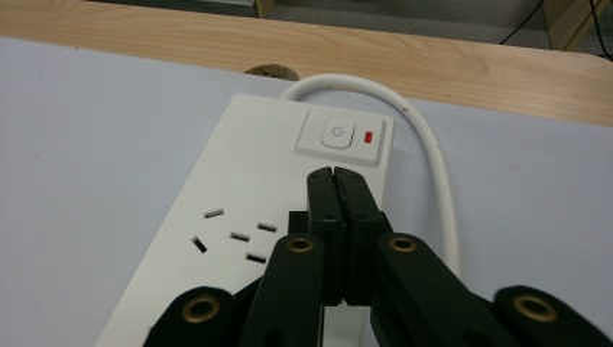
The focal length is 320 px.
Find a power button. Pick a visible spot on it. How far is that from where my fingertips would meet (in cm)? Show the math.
Where the fingertips would meet: at (330, 191), depth ≈ 11.2 cm
Power button: at (337, 136), depth ≈ 14.5 cm
Forward = object depth − fingertip depth = 14.5 − 11.2 = 3.3 cm
Right of the fingertips ≈ 0.6 cm
Down from the fingertips ≈ -2.3 cm
Distance = √(forward² + right² + down²) = √(3.3² + 0.6² + (-2.3)²) = 4.1 cm
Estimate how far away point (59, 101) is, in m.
0.209
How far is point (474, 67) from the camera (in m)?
0.236
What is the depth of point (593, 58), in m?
0.235
